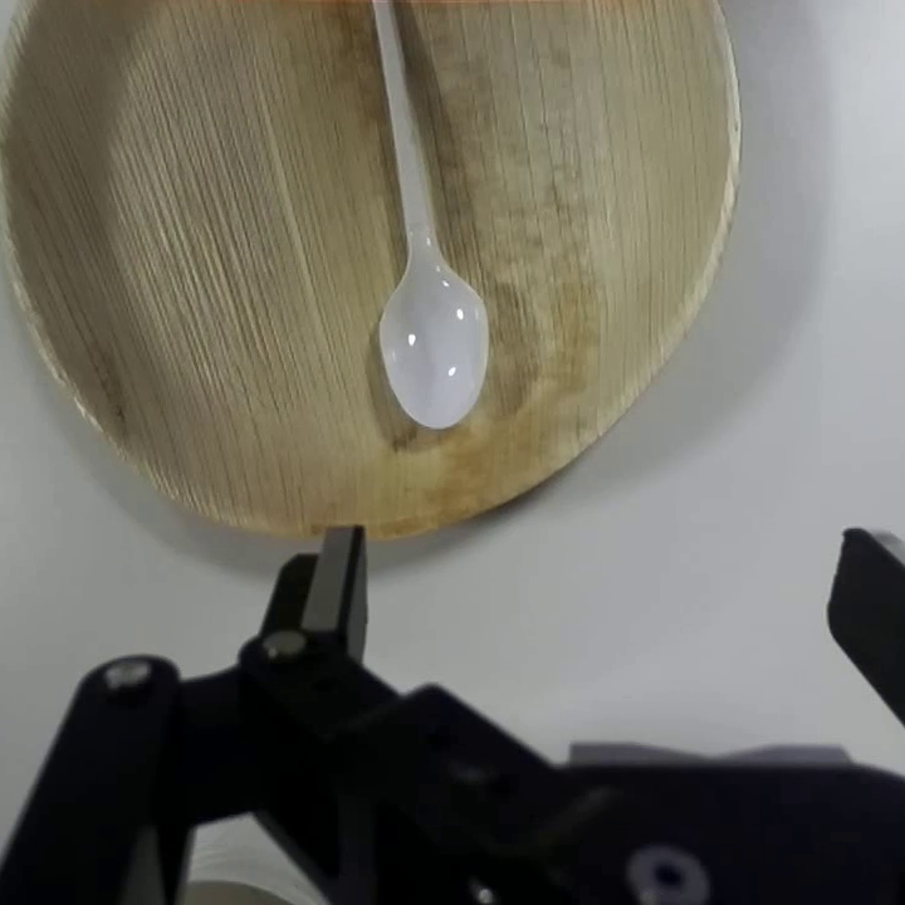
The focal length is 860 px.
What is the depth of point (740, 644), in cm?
29.1
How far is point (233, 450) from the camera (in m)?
0.301
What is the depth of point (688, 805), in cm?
8.3
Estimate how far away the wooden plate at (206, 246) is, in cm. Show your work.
True size ~ 23.7 cm
Edges: (10, 268), (715, 268)
Size in pixels = 715 - 10 = 705 px
Distance from the camera = focal length * true size / size in pixels = 860 * 23.7 / 705 = 28.9 cm
